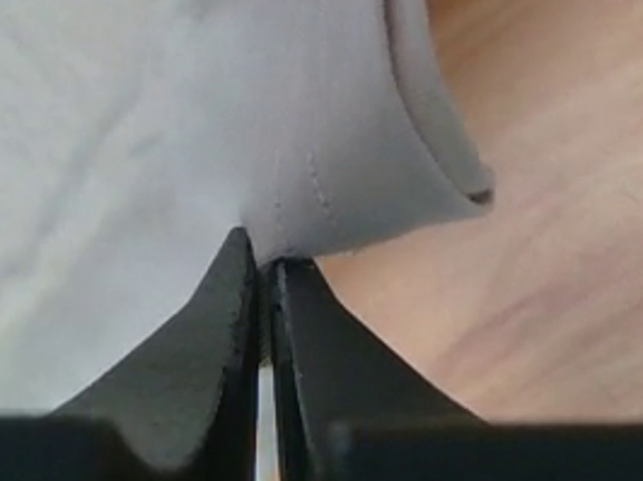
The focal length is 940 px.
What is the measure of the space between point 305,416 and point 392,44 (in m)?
0.171

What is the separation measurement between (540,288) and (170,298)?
5.14 inches

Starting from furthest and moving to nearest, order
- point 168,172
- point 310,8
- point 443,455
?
point 168,172, point 310,8, point 443,455

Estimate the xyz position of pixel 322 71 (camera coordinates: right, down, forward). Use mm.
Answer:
(0, -46, 250)

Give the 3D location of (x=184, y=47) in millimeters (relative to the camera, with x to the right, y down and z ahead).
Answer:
(-41, -58, 273)

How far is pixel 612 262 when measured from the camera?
253 millimetres

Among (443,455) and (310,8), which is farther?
(310,8)

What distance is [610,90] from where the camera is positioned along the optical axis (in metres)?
0.228

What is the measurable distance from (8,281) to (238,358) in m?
0.294

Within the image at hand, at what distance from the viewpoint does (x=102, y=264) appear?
0.338 m

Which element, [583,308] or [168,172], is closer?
[583,308]

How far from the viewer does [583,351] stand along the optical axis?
27.2 centimetres

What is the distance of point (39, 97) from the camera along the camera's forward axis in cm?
30.9

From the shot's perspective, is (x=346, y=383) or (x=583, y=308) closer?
(x=346, y=383)

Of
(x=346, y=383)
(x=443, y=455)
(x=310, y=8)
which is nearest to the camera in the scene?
(x=443, y=455)

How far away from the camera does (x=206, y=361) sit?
9.2cm

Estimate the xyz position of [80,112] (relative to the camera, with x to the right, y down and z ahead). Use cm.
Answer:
(-8.0, -4.2, 30.5)

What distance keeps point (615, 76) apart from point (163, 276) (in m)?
0.170

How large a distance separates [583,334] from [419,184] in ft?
0.221

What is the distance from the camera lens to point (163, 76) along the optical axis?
28.2 centimetres

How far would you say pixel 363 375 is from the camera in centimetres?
8.9

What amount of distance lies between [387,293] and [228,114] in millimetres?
73

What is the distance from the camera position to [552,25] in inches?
8.86
